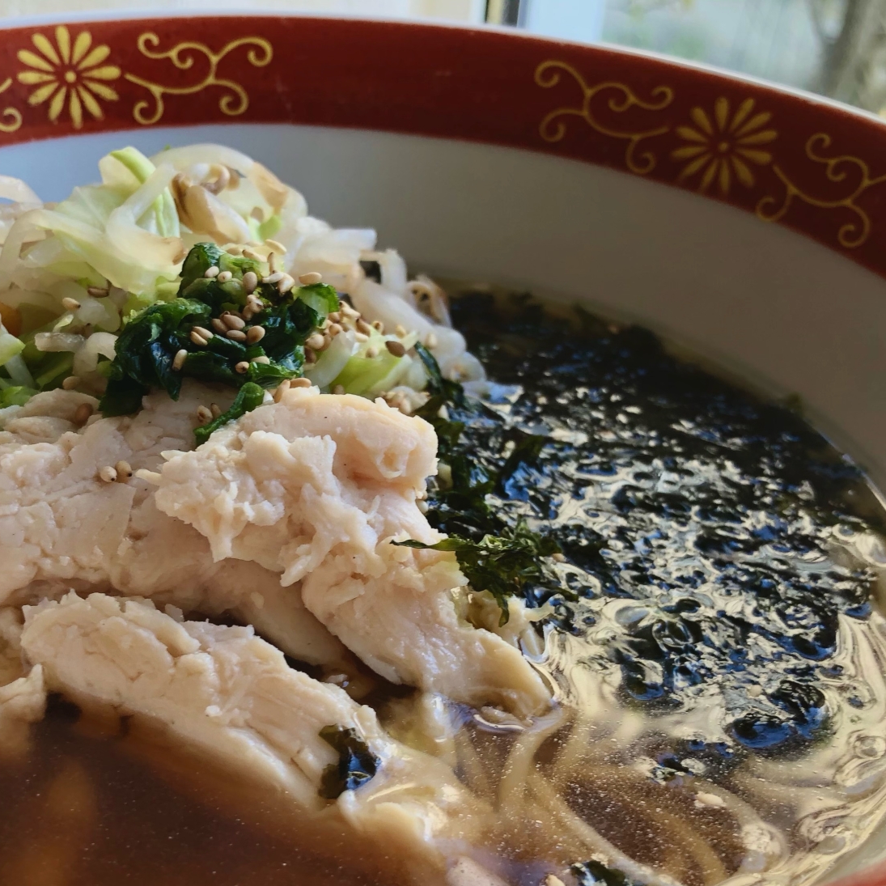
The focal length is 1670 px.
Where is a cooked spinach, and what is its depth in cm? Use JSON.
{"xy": [213, 348], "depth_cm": 20.8}
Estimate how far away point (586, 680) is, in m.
0.20
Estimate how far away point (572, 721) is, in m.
0.20
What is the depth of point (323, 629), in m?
0.20
